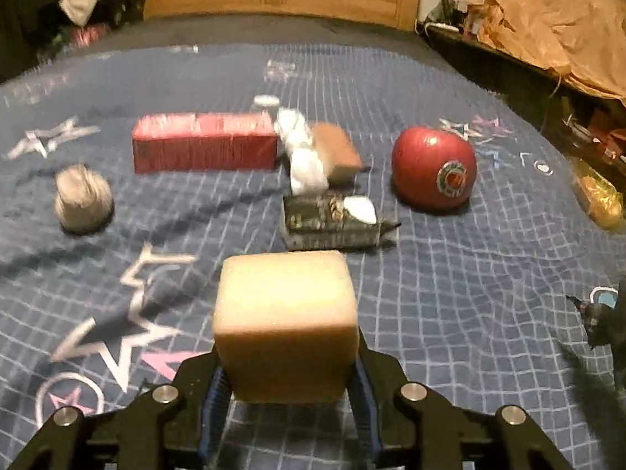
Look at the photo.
If the pale yellow sponge block located at (x=285, y=325) should be pushed toward the grey crumpled ball, do the fingers go on its left or right side in the camera image?
right
If I put my fingers on the right side of the grey crumpled ball, from the camera's view, are they between the grey crumpled ball and the dark packet located at (x=332, y=220)?
yes
If a photographer sorted just the brown block located at (x=338, y=154) and the pale yellow sponge block located at (x=285, y=325) into near and far layers, would the pale yellow sponge block located at (x=285, y=325) go in the foreground or the background?
the foreground
Suppose a depth-based mist overlay is applied to the picture. Which of the pale yellow sponge block located at (x=285, y=325) or the brown block located at (x=338, y=154) would be hidden more by the mist?
the brown block
